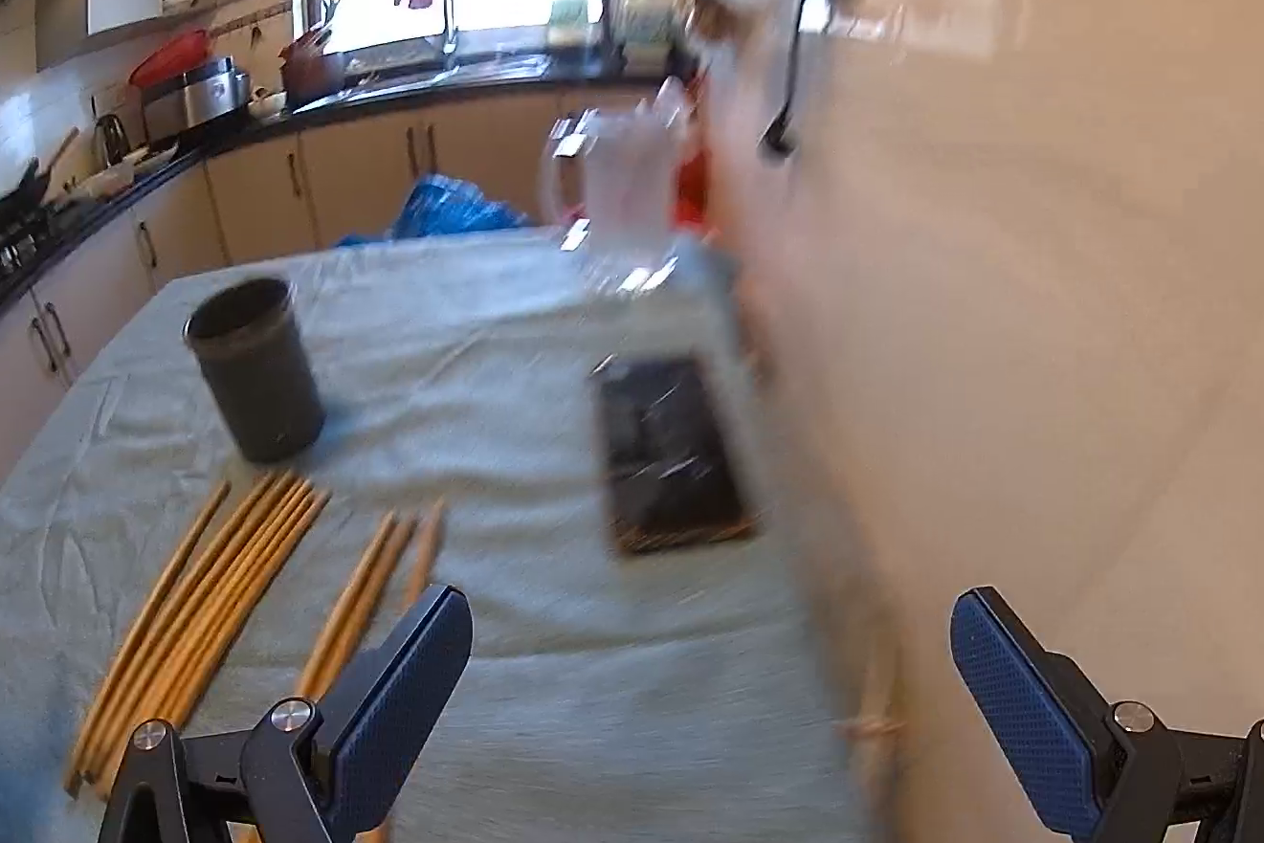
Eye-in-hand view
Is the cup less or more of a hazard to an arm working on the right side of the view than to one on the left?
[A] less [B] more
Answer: A
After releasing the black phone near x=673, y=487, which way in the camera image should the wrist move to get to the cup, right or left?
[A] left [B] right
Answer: A
